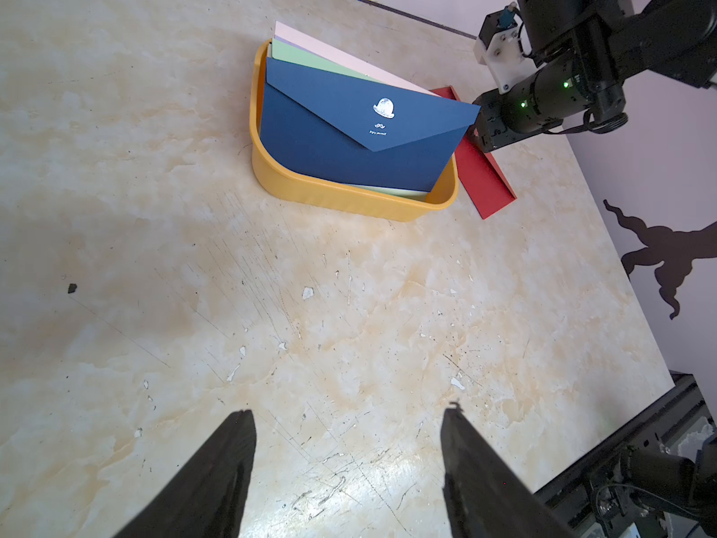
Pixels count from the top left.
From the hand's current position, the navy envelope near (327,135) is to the left.
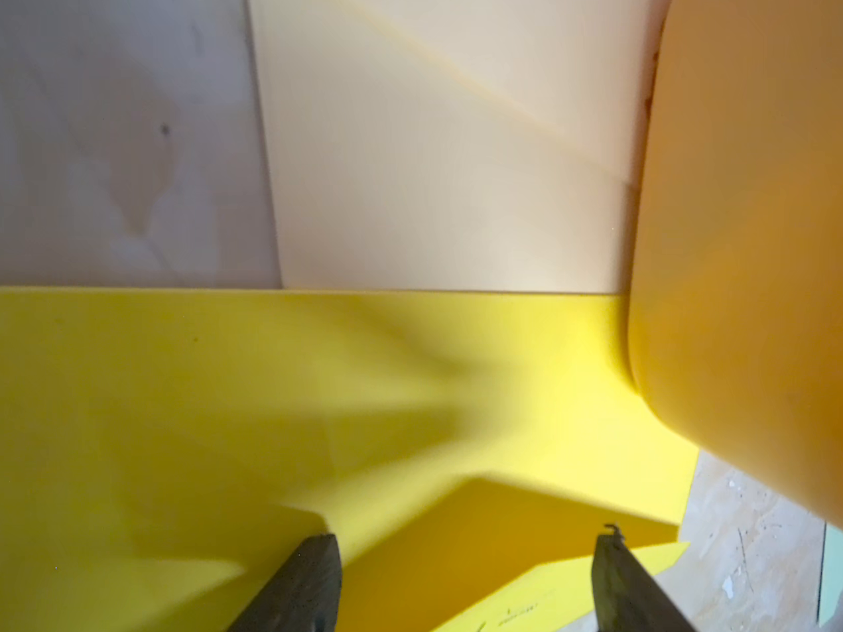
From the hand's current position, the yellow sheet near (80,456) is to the left.
